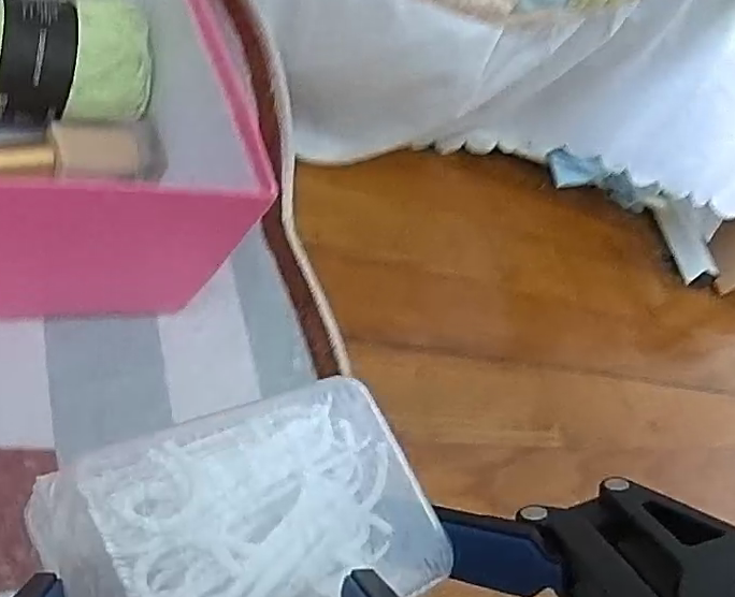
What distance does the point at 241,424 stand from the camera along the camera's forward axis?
0.174 m

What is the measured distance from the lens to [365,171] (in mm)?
620

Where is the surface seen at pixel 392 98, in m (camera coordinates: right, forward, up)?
(0.021, 0.544, 0.138)

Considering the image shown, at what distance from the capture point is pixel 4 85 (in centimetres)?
38.3

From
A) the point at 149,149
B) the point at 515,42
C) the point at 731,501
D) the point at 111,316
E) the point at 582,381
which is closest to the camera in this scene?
the point at 111,316

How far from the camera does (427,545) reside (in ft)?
0.602

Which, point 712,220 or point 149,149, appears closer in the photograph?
point 149,149

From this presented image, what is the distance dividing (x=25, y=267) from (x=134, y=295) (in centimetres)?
7.1

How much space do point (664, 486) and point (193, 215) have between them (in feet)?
1.565

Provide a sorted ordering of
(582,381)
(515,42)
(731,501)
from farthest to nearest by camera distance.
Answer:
(731,501) > (582,381) > (515,42)

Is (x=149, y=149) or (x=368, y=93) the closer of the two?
(x=149, y=149)

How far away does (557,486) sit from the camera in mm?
550

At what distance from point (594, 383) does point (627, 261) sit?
0.215 m

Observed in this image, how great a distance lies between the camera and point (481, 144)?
2.326 ft

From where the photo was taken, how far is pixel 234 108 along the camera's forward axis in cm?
38.9

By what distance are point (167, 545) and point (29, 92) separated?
0.327m

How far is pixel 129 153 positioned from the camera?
1.409 feet

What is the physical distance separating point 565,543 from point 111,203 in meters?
0.225

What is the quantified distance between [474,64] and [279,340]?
0.762 ft

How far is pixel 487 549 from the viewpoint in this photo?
190mm

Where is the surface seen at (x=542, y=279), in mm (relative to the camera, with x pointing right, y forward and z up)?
(152, 685, 19)

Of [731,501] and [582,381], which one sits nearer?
[582,381]

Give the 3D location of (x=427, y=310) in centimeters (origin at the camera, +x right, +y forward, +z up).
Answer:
(4.2, 56.6, -0.8)
